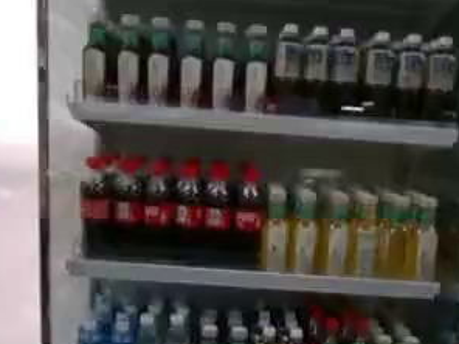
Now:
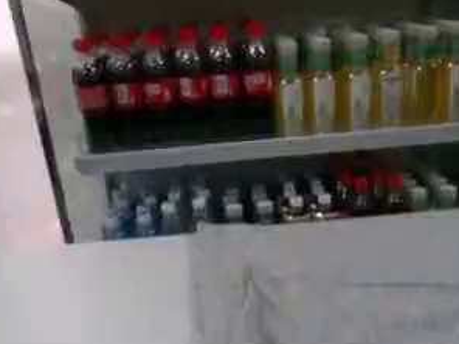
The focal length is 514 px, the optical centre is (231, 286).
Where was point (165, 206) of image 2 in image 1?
[144, 317]
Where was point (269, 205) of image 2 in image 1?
[243, 331]
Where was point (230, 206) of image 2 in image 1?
[206, 327]
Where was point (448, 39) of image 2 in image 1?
[419, 209]
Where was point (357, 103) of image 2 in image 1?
[334, 251]
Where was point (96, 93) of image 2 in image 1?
[100, 206]
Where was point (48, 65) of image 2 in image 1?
[60, 175]
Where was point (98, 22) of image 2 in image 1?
[112, 146]
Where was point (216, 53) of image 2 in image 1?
[213, 189]
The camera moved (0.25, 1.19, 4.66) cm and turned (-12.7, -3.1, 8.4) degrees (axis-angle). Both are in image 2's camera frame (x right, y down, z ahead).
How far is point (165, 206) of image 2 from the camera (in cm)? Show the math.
In image 1: (144, 317)
Lens distortion: small
Without the rotation = (144, 317) rotated by (12.7, 3.1, -8.4) degrees = (169, 213)
Parallax in y = 213 - 206 = 7 px, too small to triangulate
Depth by eye ~ 119.6 cm
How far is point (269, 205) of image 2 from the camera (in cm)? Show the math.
In image 1: (243, 331)
Lens distortion: small
Without the rotation = (243, 331) rotated by (12.7, 3.1, -8.4) degrees = (269, 213)
Parallax in y = 213 - 205 = 8 px, too small to triangulate
Depth by eye ~ 121.2 cm
